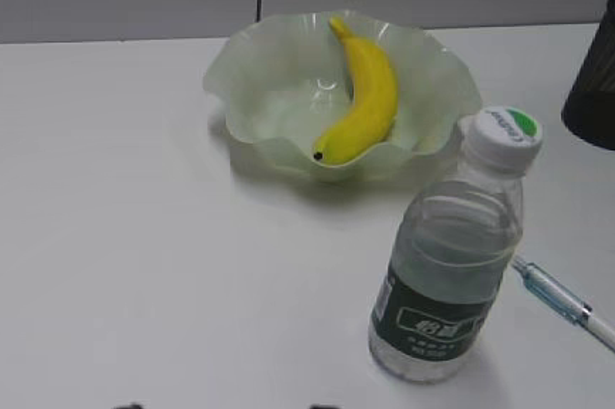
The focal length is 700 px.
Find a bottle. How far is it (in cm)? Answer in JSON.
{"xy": [460, 230], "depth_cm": 33.7}
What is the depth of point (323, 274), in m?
0.483
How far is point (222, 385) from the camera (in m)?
0.420
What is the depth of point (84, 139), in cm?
58.9
